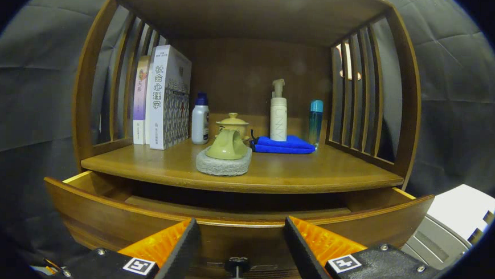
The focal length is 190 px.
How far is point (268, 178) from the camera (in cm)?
24.2
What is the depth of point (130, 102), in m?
0.36
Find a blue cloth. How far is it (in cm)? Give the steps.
Position in the image: (295, 146)
Edge pixels: (254, 144), (311, 144)
Size in the image = 311 − 254 = 57 px
Real size ≈ 12.5 cm
Distance from the camera = focal length × real size / size in the image = 190 × 12.5 / 57 = 41.7 cm
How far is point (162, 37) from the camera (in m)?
0.44
